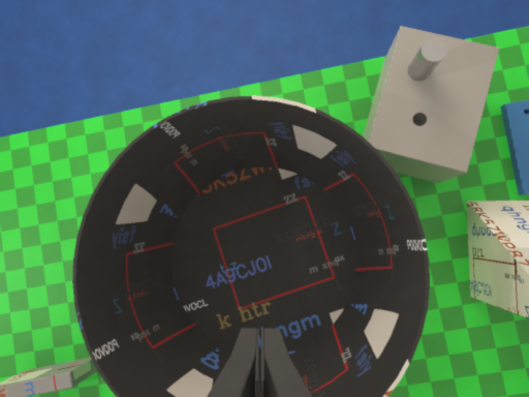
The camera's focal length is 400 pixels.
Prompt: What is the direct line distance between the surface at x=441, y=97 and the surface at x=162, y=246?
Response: approx. 25.5 centimetres

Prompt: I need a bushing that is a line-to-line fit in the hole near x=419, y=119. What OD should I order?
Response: approx. 1.0 centimetres

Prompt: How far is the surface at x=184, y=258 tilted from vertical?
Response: approx. 90°

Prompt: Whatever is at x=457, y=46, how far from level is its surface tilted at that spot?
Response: approx. 0°

